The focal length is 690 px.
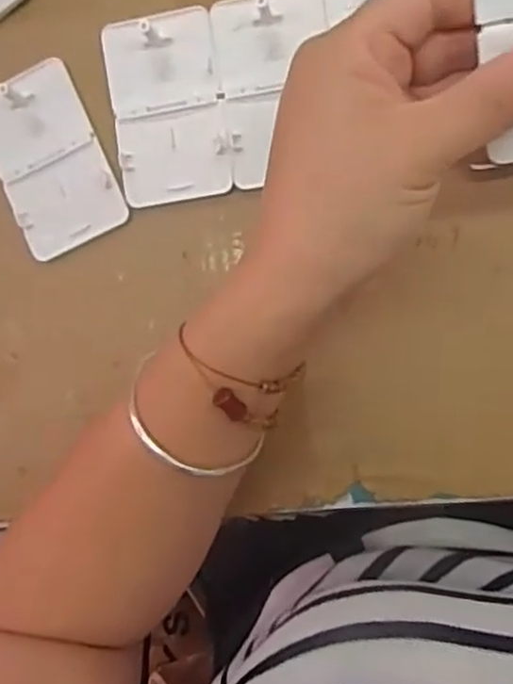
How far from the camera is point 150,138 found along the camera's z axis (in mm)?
333

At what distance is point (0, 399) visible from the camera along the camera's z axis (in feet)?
1.15

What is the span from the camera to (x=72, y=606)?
279 millimetres

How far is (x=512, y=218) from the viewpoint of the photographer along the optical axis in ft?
1.01

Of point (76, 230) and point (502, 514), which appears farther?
point (502, 514)

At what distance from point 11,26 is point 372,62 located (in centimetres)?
21.8

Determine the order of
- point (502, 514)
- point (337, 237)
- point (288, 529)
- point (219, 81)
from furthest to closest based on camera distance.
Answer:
point (288, 529) > point (502, 514) > point (219, 81) > point (337, 237)

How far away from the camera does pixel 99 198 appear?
1.109 feet

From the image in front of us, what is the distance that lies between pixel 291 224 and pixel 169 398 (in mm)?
85

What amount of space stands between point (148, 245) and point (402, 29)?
165 mm

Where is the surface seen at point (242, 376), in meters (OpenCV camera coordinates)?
(-0.005, 0.012, 0.250)

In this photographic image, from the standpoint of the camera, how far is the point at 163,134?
331 millimetres

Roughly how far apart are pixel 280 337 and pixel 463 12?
4.70 inches

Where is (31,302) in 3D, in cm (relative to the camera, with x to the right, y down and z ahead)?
(-11.1, -1.9, 34.8)

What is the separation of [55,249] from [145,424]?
0.12 metres

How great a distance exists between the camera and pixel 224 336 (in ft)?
0.80

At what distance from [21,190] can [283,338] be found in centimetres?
17.7

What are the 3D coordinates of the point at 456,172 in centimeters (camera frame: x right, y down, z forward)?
(8.9, -7.5, 30.6)

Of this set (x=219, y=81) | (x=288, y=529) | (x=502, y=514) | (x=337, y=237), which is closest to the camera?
(x=337, y=237)

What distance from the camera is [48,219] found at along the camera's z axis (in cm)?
34.5

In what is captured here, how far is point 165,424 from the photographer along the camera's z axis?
266 mm

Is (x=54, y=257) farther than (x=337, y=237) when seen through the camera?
Yes

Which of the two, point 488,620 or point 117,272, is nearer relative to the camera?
point 488,620
